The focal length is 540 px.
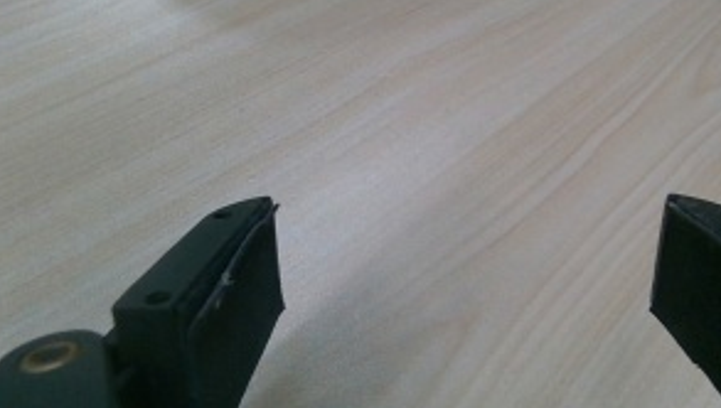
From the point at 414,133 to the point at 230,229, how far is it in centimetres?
9.9

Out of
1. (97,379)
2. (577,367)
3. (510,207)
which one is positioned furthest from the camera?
(510,207)

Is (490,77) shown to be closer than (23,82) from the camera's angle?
No

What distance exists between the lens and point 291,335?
0.454ft

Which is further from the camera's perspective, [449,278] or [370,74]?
[370,74]

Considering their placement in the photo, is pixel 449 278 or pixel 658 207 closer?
pixel 449 278

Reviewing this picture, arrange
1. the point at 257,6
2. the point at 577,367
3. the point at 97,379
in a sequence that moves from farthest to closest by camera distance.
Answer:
the point at 257,6 → the point at 577,367 → the point at 97,379

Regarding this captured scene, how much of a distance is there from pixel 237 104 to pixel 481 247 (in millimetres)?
86

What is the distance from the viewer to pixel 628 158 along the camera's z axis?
0.18 m

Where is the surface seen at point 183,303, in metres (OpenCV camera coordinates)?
(-0.021, 0.012, 0.068)

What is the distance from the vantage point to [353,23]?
191 mm

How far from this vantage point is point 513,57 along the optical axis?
195 millimetres

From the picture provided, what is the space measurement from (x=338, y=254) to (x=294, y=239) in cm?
1.3

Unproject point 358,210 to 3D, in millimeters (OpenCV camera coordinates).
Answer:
(0, 2, 157)

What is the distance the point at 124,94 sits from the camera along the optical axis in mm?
164

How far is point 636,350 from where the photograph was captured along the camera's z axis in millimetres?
148

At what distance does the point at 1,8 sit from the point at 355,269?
13.5cm

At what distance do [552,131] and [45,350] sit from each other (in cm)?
16.0

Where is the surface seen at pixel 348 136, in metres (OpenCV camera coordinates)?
(-0.003, -0.021, 0.168)

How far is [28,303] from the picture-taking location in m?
0.13

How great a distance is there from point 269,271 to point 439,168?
0.283 ft

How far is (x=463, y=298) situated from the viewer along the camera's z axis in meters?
0.15

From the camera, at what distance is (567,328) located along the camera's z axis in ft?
0.49
